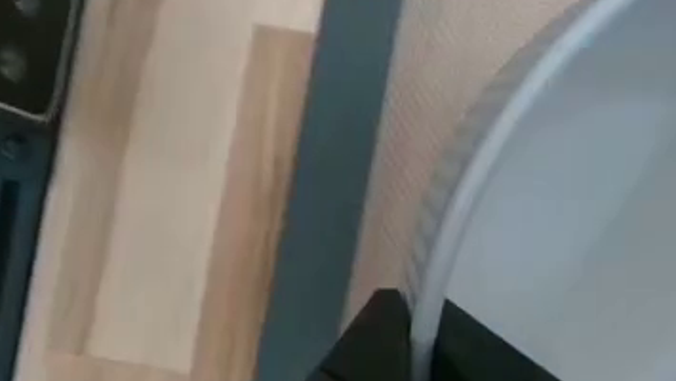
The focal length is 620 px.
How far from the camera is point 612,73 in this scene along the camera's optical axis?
0.370 ft

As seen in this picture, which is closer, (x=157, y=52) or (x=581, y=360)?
(x=581, y=360)

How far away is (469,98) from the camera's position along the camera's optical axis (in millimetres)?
182

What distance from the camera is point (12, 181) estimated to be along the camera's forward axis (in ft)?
0.614

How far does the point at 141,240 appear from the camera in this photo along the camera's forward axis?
185 mm

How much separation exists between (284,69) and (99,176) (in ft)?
0.211

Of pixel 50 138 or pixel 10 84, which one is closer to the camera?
pixel 10 84

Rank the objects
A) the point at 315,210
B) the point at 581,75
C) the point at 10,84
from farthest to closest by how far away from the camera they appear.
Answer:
the point at 315,210 > the point at 10,84 > the point at 581,75

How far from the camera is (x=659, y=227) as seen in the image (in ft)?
0.423

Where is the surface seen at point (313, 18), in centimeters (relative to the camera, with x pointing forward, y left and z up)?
(18.6, 0.7, 5.1)

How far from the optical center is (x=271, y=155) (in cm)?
18.4

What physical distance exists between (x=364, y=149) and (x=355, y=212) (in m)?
0.019

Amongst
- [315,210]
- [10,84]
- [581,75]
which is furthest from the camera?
[315,210]

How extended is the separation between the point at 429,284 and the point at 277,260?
10.2 centimetres

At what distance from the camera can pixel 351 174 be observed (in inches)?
7.20

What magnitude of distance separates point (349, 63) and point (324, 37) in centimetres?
1.1

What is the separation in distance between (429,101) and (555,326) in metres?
0.080

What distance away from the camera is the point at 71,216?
0.188 m

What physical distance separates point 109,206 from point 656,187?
14.8 cm

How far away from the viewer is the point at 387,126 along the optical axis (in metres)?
0.183

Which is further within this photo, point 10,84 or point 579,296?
point 10,84

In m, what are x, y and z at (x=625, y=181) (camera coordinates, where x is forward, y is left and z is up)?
(0.125, -0.059, 0.002)

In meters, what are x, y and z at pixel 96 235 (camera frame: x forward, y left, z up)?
(0.187, 0.073, -0.014)
